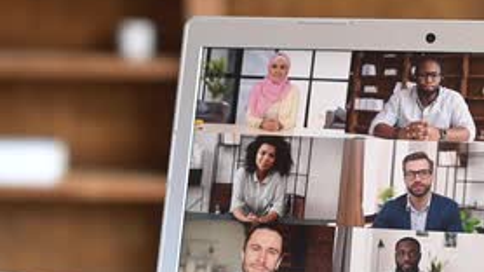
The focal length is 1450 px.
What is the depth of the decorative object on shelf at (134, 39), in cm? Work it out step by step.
Opposite edges: (137, 17), (137, 61)
Real span ≈ 12.7 cm
Apparent span = 61 - 17 = 44 px
Depth = focal length × real span / apparent span = 1450 × 12.7 / 44 = 418.5 cm
